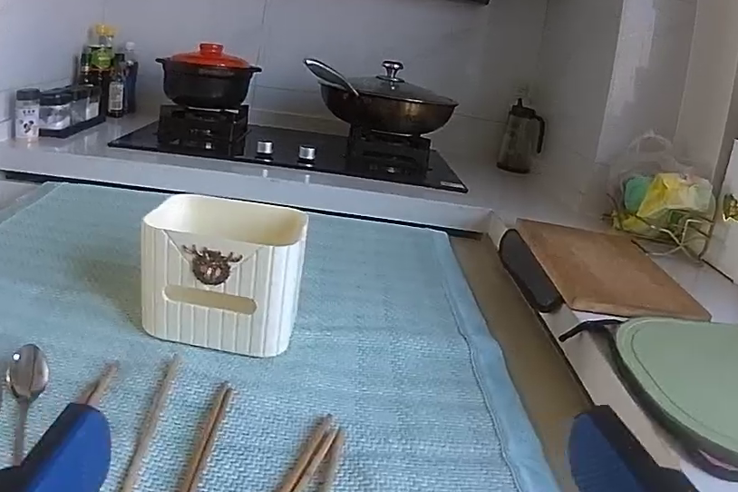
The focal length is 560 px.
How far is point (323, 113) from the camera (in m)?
1.524
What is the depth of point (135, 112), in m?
1.474
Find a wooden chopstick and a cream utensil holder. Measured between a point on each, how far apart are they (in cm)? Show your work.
Wooden chopstick: at (167, 377), depth ≈ 48.7 cm
Cream utensil holder: at (218, 262), depth ≈ 52.3 cm
Difference in the image plane ≈ 11.3 cm
Depth difference = 52.3 − 48.7 = 3.6 cm
Straight-line distance = √(difference in the image plane² + depth difference²) = √(11.3² + 3.6²) = 11.9 cm
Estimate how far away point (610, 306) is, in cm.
59.9
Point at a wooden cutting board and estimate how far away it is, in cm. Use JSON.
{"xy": [600, 270], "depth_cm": 70.7}
